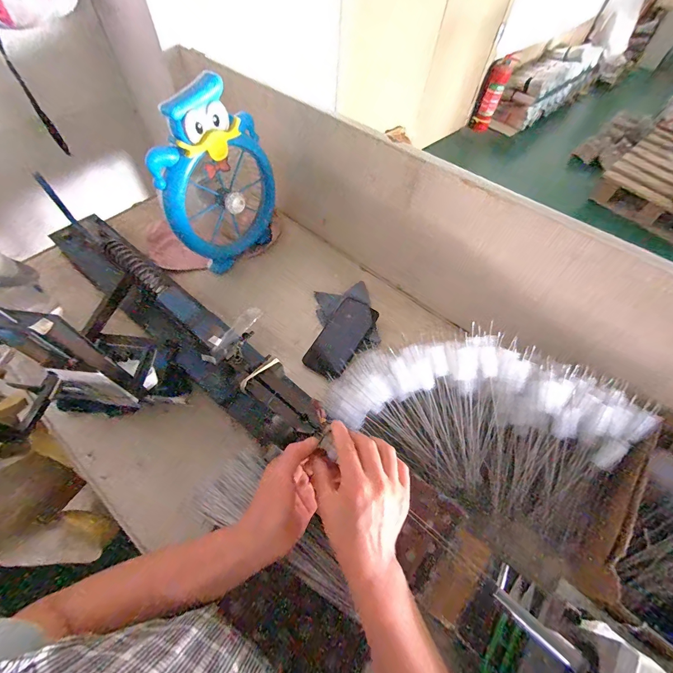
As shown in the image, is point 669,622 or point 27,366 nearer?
point 669,622

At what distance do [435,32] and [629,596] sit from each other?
2.320m

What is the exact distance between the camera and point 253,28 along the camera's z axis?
0.961m

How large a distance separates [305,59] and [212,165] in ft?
3.250

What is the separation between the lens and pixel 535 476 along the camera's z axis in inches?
17.54

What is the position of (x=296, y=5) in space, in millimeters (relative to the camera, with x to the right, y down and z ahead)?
(-130, -1090, 1052)

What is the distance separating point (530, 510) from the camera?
1.458 ft

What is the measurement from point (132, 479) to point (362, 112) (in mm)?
2019

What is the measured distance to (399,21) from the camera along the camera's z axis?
1.512 m

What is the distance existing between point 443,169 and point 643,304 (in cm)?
31.8

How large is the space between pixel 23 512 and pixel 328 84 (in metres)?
1.717

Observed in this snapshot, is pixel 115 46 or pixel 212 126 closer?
pixel 212 126

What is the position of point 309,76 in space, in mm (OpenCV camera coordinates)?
(-106, -1042, 1280)

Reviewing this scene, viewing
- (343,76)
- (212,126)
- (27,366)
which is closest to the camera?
(212,126)

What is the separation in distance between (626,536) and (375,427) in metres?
0.328

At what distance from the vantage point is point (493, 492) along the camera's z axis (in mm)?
453

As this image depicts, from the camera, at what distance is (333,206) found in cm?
70.4

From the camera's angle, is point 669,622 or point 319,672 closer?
point 319,672

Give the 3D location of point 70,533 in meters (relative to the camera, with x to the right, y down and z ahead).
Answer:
(-0.430, 0.319, 0.523)

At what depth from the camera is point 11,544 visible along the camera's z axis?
488mm

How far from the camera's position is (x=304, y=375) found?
56.9 cm

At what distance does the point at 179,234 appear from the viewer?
0.607m

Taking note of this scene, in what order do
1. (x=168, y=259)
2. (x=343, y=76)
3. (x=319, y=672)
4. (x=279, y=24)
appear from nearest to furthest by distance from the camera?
1. (x=319, y=672)
2. (x=168, y=259)
3. (x=279, y=24)
4. (x=343, y=76)
